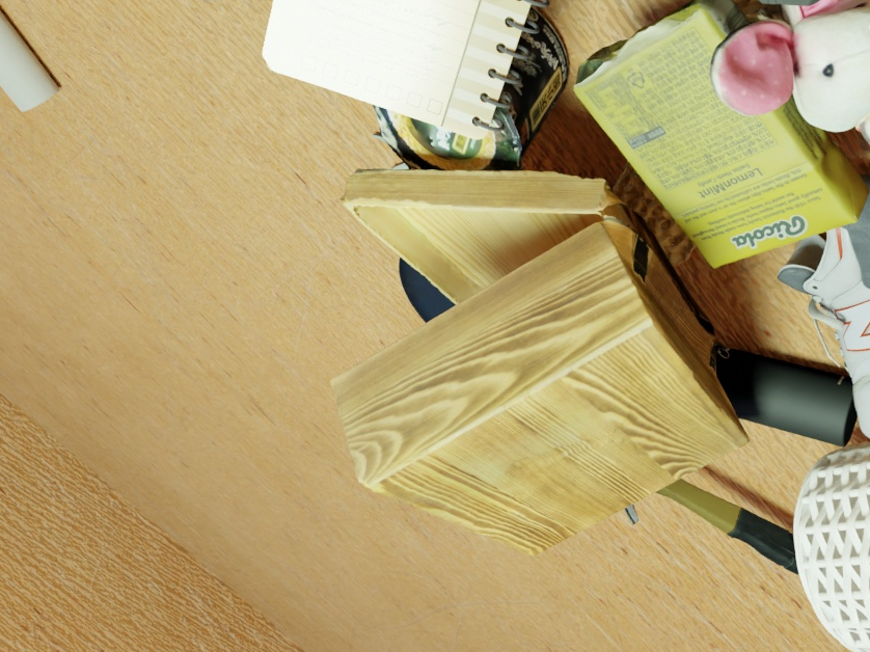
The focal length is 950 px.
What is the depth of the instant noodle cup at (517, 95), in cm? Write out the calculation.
Opposite edges: (388, 147), (562, 39)
Real span ≈ 15.9 cm
Span in pixels = √((562 − 388)² + (147 − 39)²) = 205 px
Distance = focal length × real span ÷ span in pixels = 950 × 15.9 ÷ 205 = 73.7 cm
